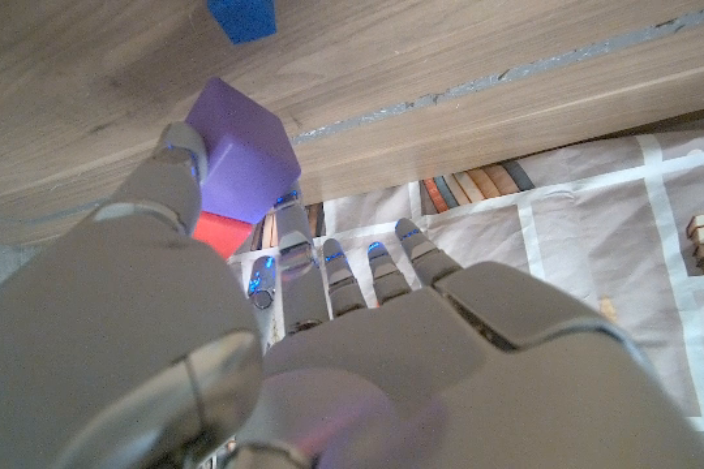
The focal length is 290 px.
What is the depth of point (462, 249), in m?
0.492
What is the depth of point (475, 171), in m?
0.501
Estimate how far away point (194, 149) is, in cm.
11.3
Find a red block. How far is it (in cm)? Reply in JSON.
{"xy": [222, 232], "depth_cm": 14.7}
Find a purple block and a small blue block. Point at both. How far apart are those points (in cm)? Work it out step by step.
Purple block: pixel (253, 163), depth ≈ 13.0 cm
Small blue block: pixel (239, 24), depth ≈ 14.9 cm
Difference in the image plane ≈ 7.1 cm
Depth difference = 14.9 − 13.0 = 1.9 cm
Straight-line distance = √(difference in the image plane² + depth difference²) = √(7.1² + 1.9²) = 7.3 cm
